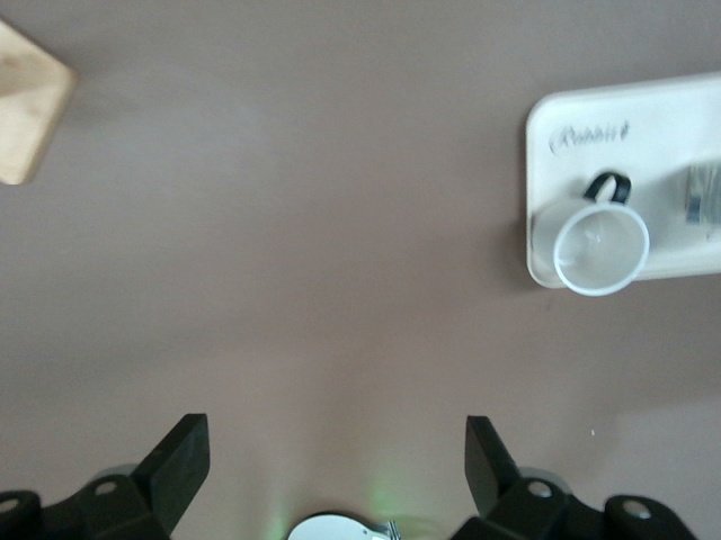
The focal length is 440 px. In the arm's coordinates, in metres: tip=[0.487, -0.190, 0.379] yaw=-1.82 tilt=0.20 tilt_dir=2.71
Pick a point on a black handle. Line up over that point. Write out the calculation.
Black handle: pixel (622, 191)
Where the gripper would land: (366, 237)
Gap right in the picture ≈ 0.279 m
Gap up in the picture ≈ 0.056 m
Picture right, in the arm's axes = (cos(yaw), sin(yaw)) = (cos(-1.82), sin(-1.82)) = (-0.247, -0.969)
Picture up, in the arm's axes = (-sin(yaw), cos(yaw)) = (0.969, -0.247)
Move = gap right × picture right + gap up × picture up = 0.279 × (-0.247, -0.969) + 0.056 × (0.969, -0.247) = (-0.015, -0.284) m
Target = tip + move = (0.487, -0.190) + (-0.015, -0.284) = (0.472, -0.474) m
Distance to move = √((-0.015)² + (-0.284)²) = 0.284 m
Lined up to begin with (within 0.02 m)? 0.284 ≥ 0.02, so no
